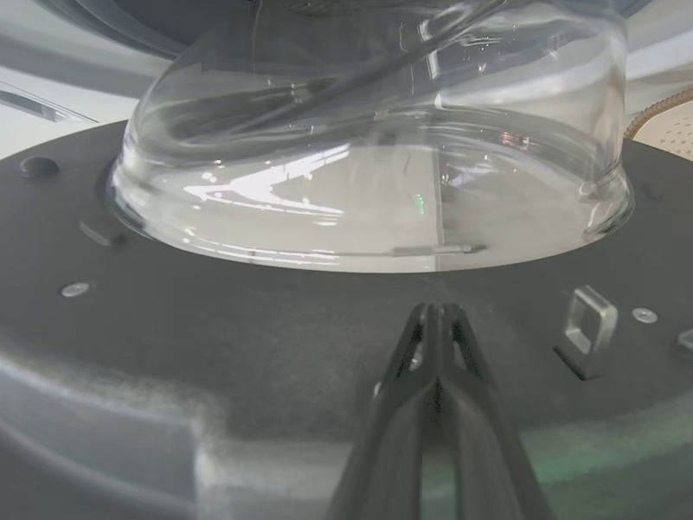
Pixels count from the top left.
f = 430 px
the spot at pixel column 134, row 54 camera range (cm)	28.8
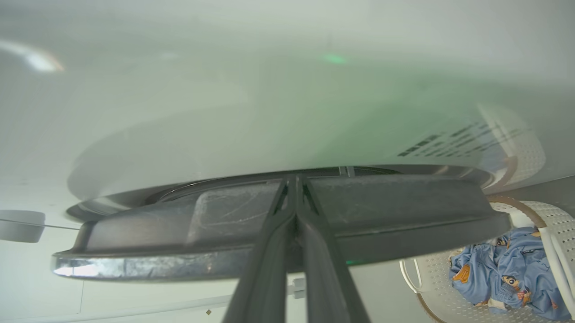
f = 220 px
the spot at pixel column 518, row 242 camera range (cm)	34.7
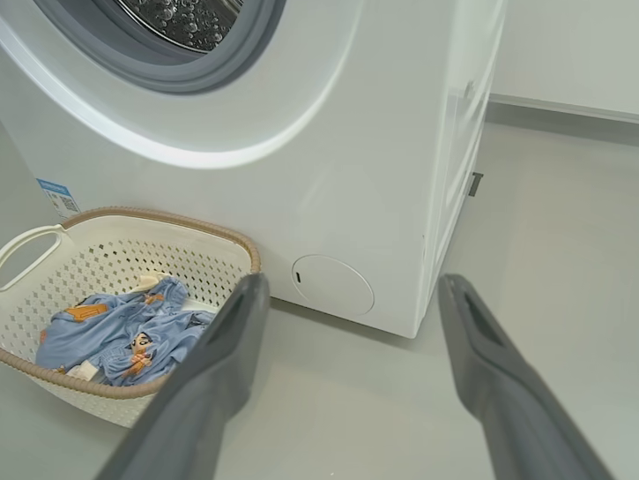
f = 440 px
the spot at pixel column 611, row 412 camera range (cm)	49.6
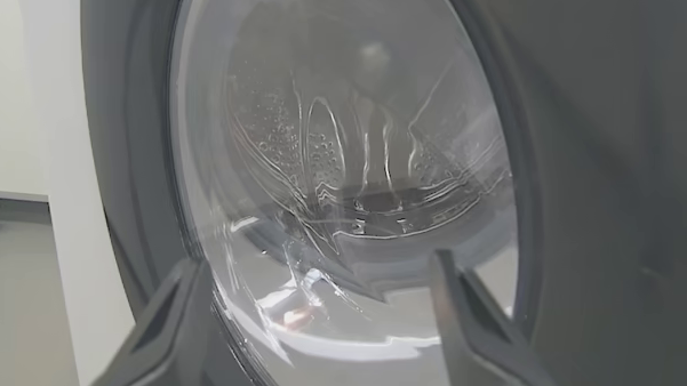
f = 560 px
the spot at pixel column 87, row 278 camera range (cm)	53.6
